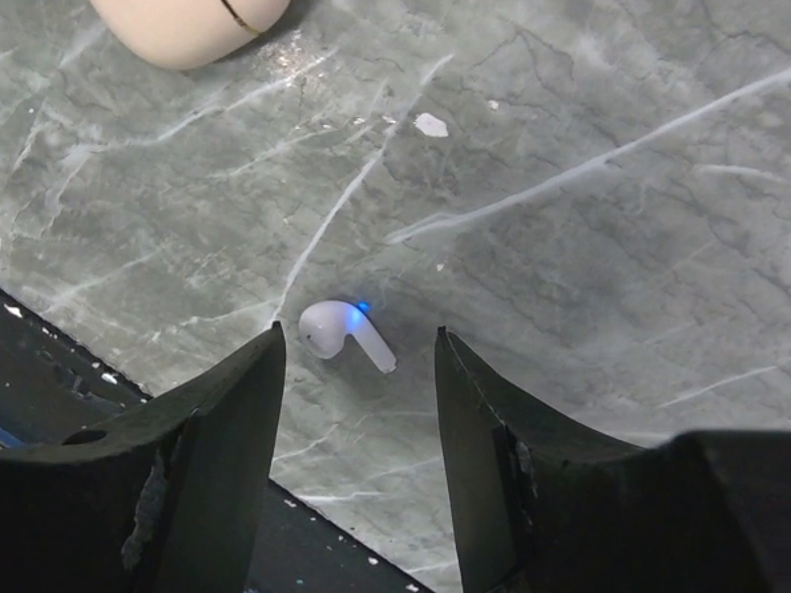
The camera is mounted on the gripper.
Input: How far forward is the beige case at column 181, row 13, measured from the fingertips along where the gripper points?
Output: Roughly 26 mm.
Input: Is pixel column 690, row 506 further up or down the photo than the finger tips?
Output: Down.
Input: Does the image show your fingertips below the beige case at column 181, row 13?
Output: Yes.
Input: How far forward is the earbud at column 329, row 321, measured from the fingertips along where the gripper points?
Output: Roughly 8 mm.
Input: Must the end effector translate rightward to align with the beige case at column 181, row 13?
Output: No
